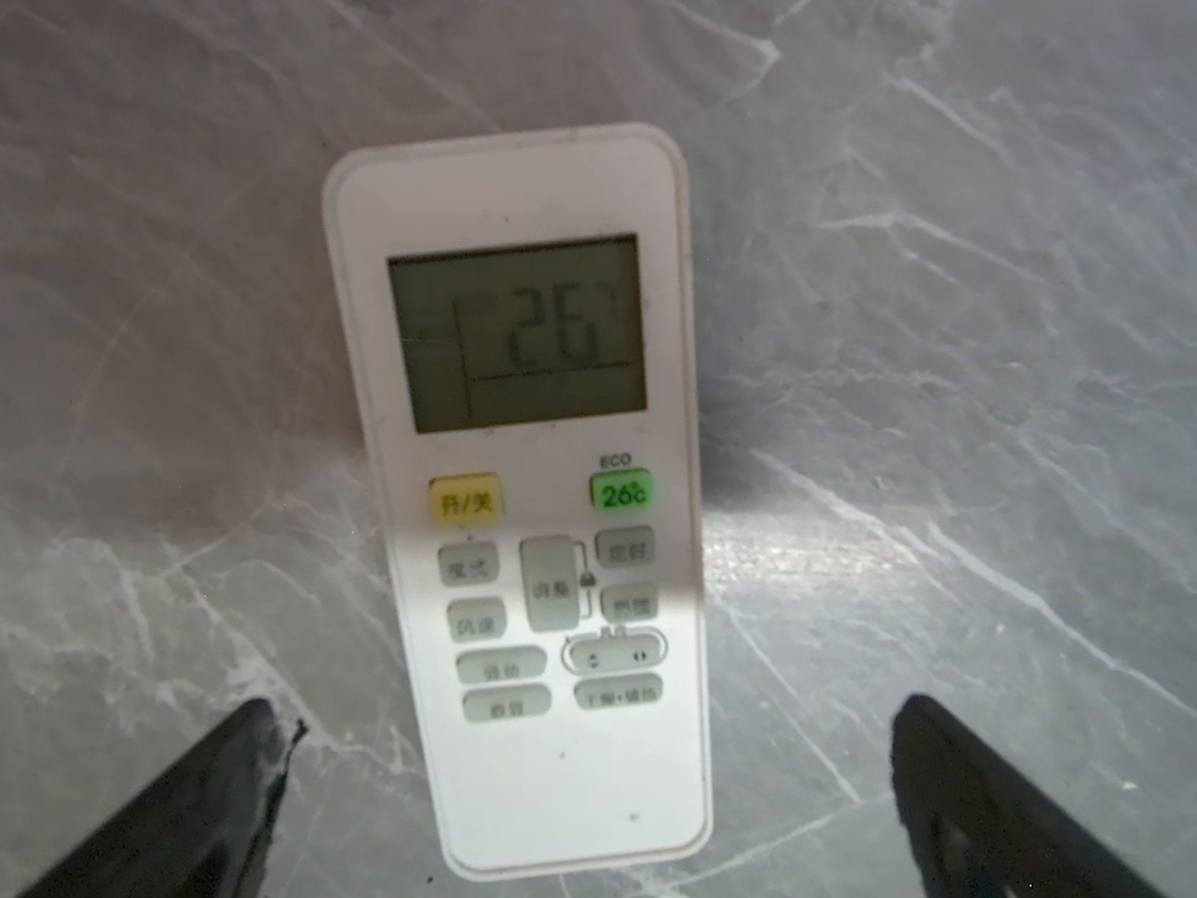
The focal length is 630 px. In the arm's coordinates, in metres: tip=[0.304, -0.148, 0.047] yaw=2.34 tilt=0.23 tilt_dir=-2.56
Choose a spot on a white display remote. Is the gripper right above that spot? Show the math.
White display remote: at (510, 246)
Spot straight below the gripper: (578, 647)
Offset right in the picture: about -0.010 m
Offset up in the picture: about 0.067 m
Picture right, in the arm's axes = (cos(yaw), sin(yaw)) = (cos(2.34), sin(2.34)) = (-0.696, 0.718)
Picture up, in the arm's axes = (-sin(yaw), cos(yaw)) = (-0.718, -0.696)
Move = offset right * picture right + offset up * picture up = -0.010 * (-0.696, 0.718) + 0.067 * (-0.718, -0.696) = (-0.041, -0.054) m
New position = tip + move = (0.304, -0.148) + (-0.041, -0.054) = (0.263, -0.202) m
Length of the move = sqrt((-0.041)^2 + (-0.054)^2) = 0.068 m
Lined up (within 0.02 m)? 0.068 >= 0.02, so no
